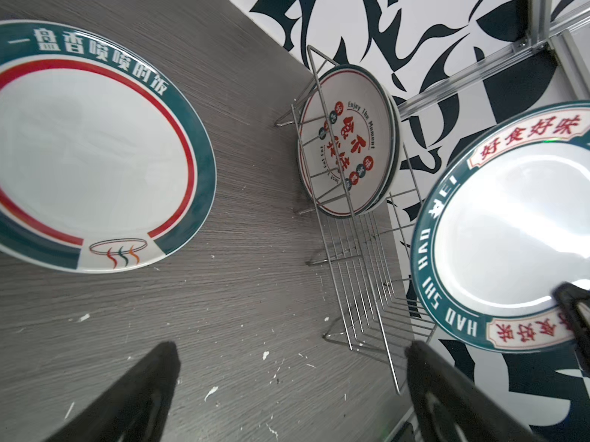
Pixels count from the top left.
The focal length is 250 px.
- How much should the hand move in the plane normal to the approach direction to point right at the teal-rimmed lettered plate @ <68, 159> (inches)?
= left: 7.0, up: 1.3
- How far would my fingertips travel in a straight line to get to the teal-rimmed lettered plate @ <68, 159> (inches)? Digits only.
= 9.1
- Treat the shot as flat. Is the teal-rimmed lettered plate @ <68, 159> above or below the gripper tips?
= above
